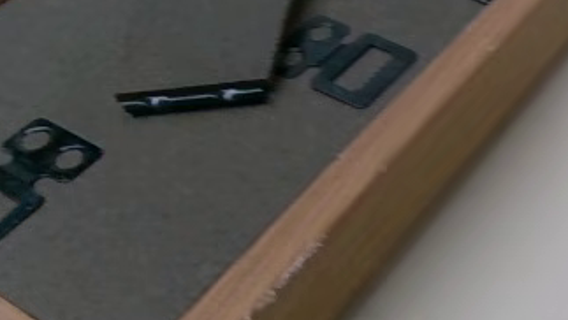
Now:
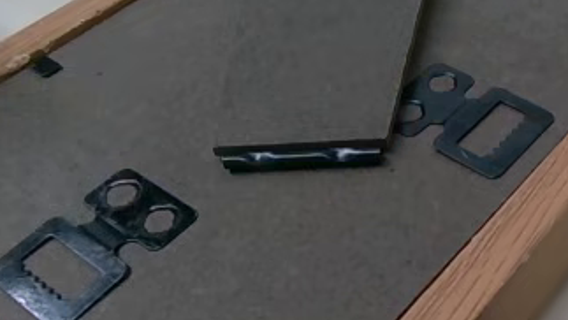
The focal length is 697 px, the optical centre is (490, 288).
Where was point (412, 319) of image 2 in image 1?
[285, 221]
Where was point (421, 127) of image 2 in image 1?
[300, 70]
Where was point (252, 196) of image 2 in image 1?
[151, 134]
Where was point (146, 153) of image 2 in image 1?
[57, 105]
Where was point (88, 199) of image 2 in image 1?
[6, 145]
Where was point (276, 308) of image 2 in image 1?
[170, 222]
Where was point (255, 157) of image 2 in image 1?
[153, 101]
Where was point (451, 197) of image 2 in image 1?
[324, 125]
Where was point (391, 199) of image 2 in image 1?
[272, 130]
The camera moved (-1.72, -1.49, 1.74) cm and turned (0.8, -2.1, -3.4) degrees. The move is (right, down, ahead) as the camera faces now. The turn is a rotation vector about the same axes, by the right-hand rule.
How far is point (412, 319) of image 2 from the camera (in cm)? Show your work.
Same point in image 1: (285, 221)
Lens distortion: small
Corrected for the turn = (285, 221) rotated by (-0.8, 2.1, 3.4) degrees = (317, 220)
Disparity in y = 220 − 319 = -99 px
Pixels from centre = 220 − 288 = -68 px
Depth = (focal length × move down − pixels from centre × move ahead) ÷ disparity = (697 × (-1.49) − (-68) × 1.74) ÷ (-99) = (-1038.53 − (-118.32)) ÷ (-99) = -920.21 ÷ (-99) = 9.3 cm
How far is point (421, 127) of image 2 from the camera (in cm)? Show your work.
Same point in image 1: (300, 70)
Lens distortion: small
Corrected for the turn = (300, 70) rotated by (-0.8, 2.1, 3.4) degrees = (341, 73)
Disparity in x = 341 − 421 = -80 px
Pixels from centre = 341 − 490 = -149 px
Depth = (focal length × move right − pixels from centre × move ahead) ÷ disparity = (697 × (-1.72) − (-149) × 1.74) ÷ (-80) = (-1198.84 − (-259.26)) ÷ (-80) = -939.58 ÷ (-80) = 11.7 cm
